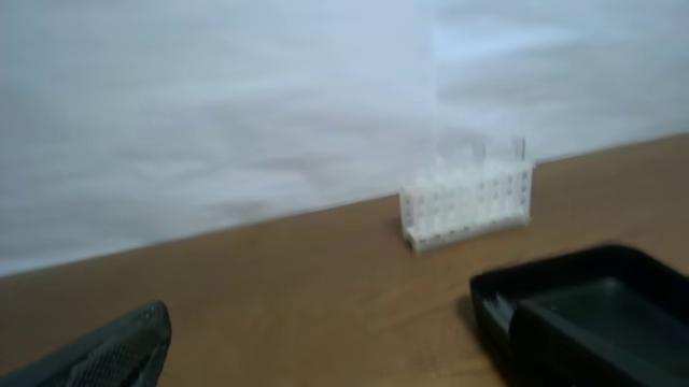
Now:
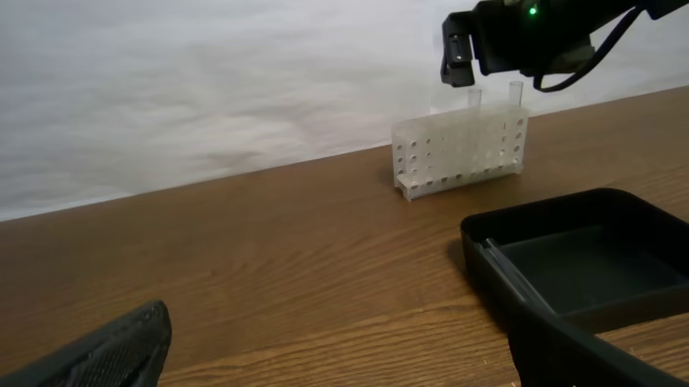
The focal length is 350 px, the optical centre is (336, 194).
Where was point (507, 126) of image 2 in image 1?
[512, 179]
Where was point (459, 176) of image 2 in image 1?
[466, 229]
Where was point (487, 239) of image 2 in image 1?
[497, 297]
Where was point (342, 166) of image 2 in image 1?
[351, 216]
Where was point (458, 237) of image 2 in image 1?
[467, 294]
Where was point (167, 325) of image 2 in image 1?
on the gripper
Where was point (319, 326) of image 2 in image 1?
out of view
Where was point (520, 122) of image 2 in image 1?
[525, 175]
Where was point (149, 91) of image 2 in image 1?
[166, 147]
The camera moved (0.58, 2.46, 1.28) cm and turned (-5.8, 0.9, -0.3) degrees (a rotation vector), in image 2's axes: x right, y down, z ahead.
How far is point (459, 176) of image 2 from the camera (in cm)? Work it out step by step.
Match in image 1: (466, 229)
Lens distortion: small
Without the rotation = (466, 229) rotated by (5.8, -0.9, 0.3) degrees = (459, 194)
Parallax in y = 194 - 176 = 18 px
Pixels from centre = 194 - 194 = 0 px
Depth = (focal length × move down - pixels from centre × move ahead) / parallax = (350 × 2.46 - 0 × 1.28) / 18 = (861 - 0) / 18 = 861 / 18 = 47.8 cm
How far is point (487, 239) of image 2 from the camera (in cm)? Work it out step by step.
Match in image 1: (497, 297)
Lens distortion: small
Without the rotation = (497, 297) rotated by (5.8, -0.9, 0.3) degrees = (486, 260)
Parallax in y = 260 - 239 = 21 px
Pixels from centre = 260 - 194 = 66 px
Depth = (focal length × move down - pixels from centre × move ahead) / parallax = (350 × 2.46 - 66 × 1.28) / 21 = (861 - 84.48) / 21 = 776.52 / 21 = 37.0 cm
